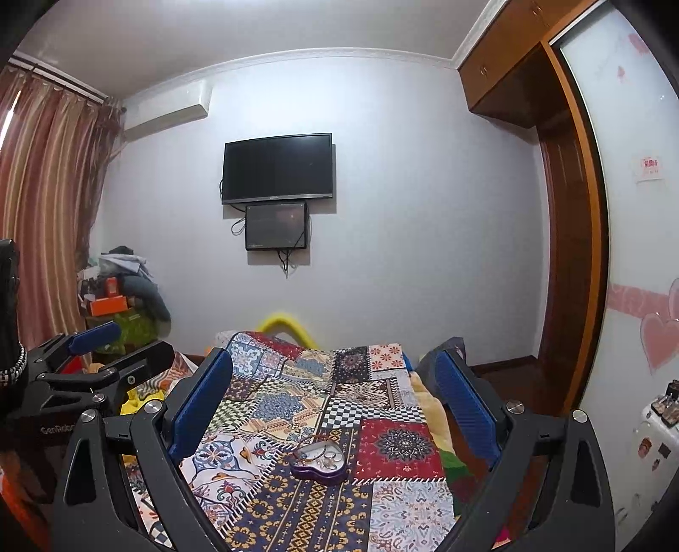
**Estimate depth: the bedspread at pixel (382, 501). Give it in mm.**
283

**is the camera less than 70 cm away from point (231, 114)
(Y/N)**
N

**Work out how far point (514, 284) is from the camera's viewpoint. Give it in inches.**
65.2

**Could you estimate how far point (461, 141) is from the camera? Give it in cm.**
154.5

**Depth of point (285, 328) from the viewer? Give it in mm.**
1689

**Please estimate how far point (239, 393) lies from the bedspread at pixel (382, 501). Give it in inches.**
21.9

